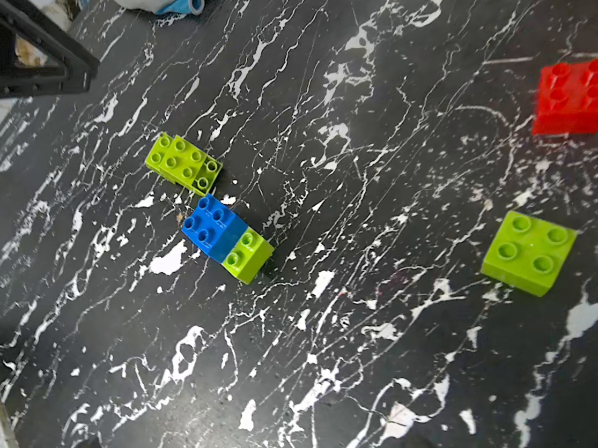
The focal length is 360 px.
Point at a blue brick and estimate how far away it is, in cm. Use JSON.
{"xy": [213, 225], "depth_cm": 23.8}
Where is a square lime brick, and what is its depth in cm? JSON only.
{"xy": [528, 252], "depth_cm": 18.9}
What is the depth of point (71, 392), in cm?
32.7
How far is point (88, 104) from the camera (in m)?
0.475
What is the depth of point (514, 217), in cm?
19.4
